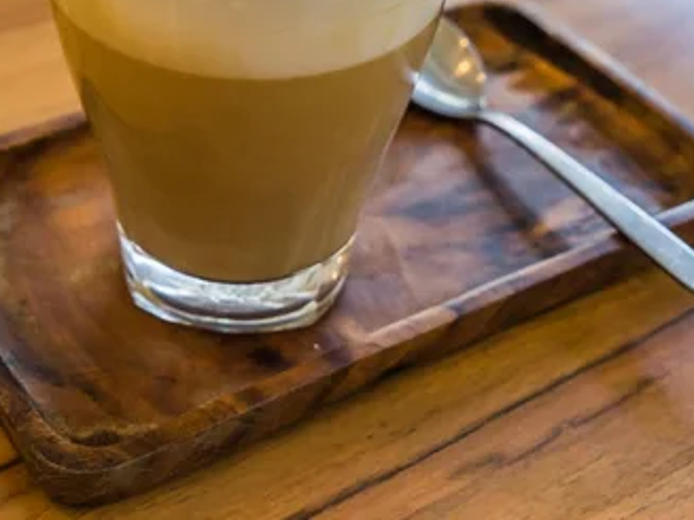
[request] Report the depth value at the wooden tray at [389, 308].
[reply] 44.9 cm
[request] Can you tell if the glass of latte at [245, 20] is closer to the camera than the spot at [391, 223]? Write 1 for yes and 0 for no.
[reply] 1
[request] How far away from the viewer does the spot at [181, 319] sit?
[reply] 44.5 cm
[request] Tell me how far into the scene the spot at [618, 349] sits, measured from the camera.
[reply] 44.7 cm
[request] Determine whether the spot at [272, 236] is positioned at a distance of less than 90 cm from the camera. Write 1 for yes and 0 for no.
[reply] 1
